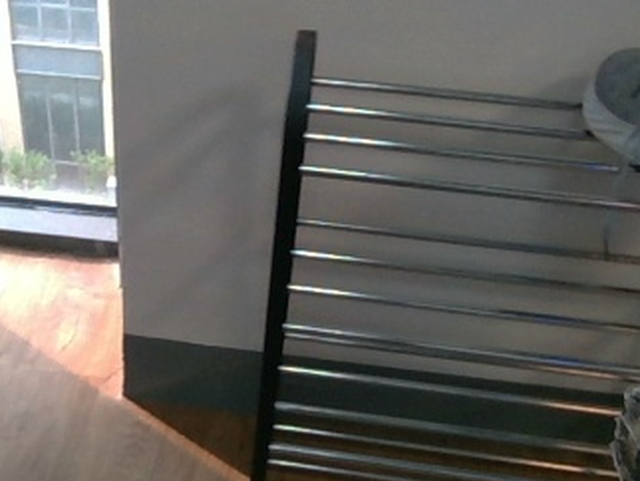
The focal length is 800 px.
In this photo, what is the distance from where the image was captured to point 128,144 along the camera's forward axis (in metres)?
0.78

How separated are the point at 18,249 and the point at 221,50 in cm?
68.7

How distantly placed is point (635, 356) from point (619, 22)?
39.2 centimetres

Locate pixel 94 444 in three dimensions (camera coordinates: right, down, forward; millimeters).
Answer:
(-267, 242, 914)

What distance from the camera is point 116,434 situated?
928mm

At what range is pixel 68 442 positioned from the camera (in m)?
0.91

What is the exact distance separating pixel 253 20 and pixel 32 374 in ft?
1.87

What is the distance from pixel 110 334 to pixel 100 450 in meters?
0.21

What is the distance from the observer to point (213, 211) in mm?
822

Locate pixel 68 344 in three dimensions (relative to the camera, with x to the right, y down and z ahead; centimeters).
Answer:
(-34.2, 14.2, 104.9)

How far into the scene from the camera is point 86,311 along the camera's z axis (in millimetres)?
1112

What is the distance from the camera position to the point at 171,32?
0.71 meters

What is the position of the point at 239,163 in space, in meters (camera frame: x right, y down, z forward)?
(-0.080, -0.076, 0.783)

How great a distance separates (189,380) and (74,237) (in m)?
0.42

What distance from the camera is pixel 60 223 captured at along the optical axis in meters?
1.28

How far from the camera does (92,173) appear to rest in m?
1.27

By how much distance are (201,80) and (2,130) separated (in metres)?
0.65

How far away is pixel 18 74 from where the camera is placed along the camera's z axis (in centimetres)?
118.3
